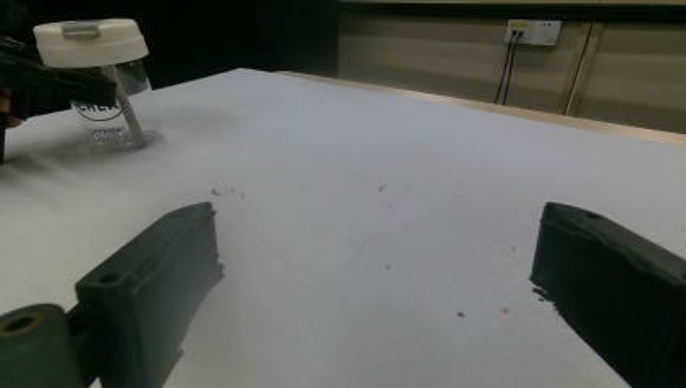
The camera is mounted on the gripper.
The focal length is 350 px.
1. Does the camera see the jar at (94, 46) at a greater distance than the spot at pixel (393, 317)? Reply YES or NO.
YES
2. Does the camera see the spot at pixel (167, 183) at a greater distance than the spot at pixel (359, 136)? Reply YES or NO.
NO
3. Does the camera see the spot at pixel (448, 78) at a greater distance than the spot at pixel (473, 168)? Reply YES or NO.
YES
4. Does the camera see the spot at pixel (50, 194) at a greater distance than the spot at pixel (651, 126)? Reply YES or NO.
NO
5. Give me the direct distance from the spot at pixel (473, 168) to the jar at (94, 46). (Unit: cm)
They're about 33.8 cm apart.
